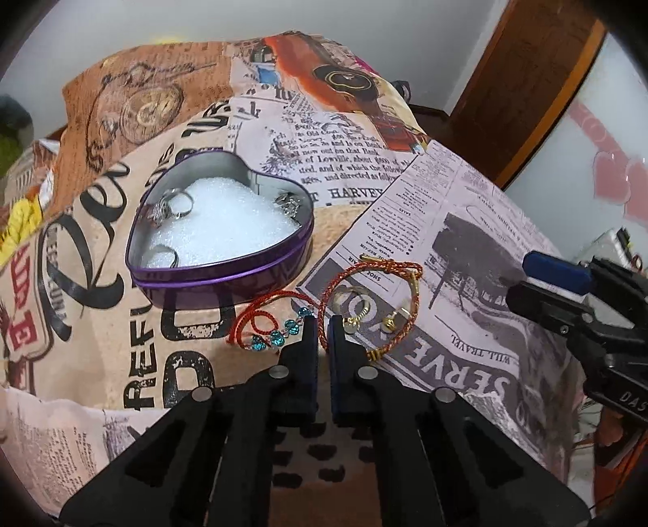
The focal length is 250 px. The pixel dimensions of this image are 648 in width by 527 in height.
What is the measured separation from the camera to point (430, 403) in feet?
0.206

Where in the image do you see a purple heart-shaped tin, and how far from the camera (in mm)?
(221, 239), 119 mm

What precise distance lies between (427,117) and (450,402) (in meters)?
2.163

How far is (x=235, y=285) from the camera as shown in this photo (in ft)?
0.357

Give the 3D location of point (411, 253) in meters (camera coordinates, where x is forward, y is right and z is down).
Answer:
(0.158, 0.058, -0.005)

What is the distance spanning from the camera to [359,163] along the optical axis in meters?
0.202

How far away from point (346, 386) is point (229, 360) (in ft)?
0.192

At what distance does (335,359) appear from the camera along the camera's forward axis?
86mm

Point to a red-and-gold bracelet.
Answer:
(373, 300)

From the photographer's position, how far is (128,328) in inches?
4.14

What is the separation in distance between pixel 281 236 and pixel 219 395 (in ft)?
0.275

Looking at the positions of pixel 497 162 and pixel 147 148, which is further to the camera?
pixel 497 162

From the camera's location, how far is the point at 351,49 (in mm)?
1058

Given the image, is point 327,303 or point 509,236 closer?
point 327,303

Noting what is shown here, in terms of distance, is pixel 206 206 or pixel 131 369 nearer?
pixel 131 369

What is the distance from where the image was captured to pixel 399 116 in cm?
46.2

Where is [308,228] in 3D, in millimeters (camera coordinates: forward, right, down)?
(124, -8, -16)

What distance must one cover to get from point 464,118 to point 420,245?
205.0 cm

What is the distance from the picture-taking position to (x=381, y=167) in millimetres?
209
